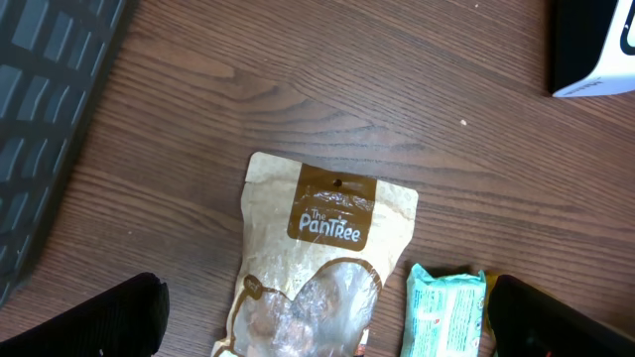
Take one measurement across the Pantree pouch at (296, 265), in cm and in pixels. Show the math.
Actual size ~ 12.7 cm
Opposite edges: (243, 255), (384, 282)
Size in pixels = sqrt((384 - 243)**2 + (282 - 255)**2) = 144 px
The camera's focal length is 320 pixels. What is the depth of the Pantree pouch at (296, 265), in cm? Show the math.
Depth = focal length * actual size / size in pixels = 320 * 12.7 / 144 = 28.2 cm
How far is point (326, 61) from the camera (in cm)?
28.9
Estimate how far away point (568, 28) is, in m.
0.29
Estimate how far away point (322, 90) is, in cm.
29.1
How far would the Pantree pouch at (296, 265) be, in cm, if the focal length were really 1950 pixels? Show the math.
Depth = focal length * actual size / size in pixels = 1950 * 12.7 / 144 = 172.0 cm
